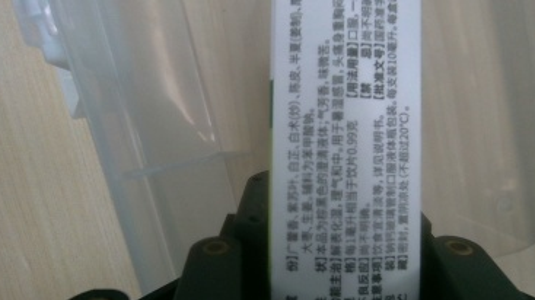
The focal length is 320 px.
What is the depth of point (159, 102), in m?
0.17
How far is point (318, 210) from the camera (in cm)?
6.5
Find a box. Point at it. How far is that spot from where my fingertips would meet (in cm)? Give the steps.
Where the fingertips would meet: pixel (313, 193), depth ≈ 11.2 cm
Box: pixel (344, 146), depth ≈ 6.5 cm
Forward = object depth - fingertip depth = 6.5 - 11.2 = -4.7 cm
Right of the fingertips ≈ 0.3 cm
Down from the fingertips ≈ -1.2 cm
Straight-line distance = sqrt(forward^2 + right^2 + down^2) = sqrt((-4.7)^2 + 0.3^2 + (-1.2)^2) = 4.9 cm
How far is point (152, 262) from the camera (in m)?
0.18
